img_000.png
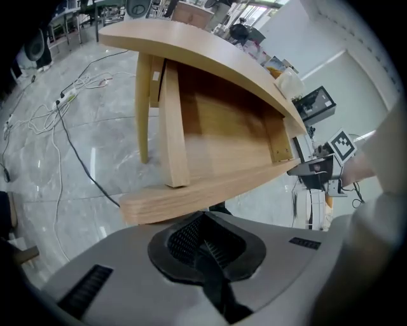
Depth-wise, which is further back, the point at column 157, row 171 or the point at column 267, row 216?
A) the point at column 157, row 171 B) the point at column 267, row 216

B

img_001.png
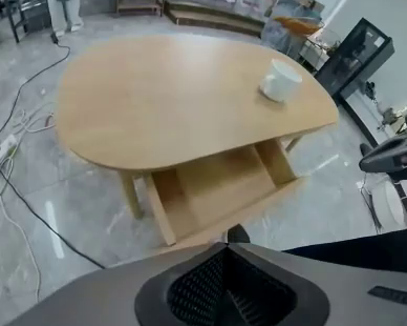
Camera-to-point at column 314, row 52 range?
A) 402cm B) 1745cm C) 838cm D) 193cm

D

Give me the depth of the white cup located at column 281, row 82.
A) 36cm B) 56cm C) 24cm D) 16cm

A

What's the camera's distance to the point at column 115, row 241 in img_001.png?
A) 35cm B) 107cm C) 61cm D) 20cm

C

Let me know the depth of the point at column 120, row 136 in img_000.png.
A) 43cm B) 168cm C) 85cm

A

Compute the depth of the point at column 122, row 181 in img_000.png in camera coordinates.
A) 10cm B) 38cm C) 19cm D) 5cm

B

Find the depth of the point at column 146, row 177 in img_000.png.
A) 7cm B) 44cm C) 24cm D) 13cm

B

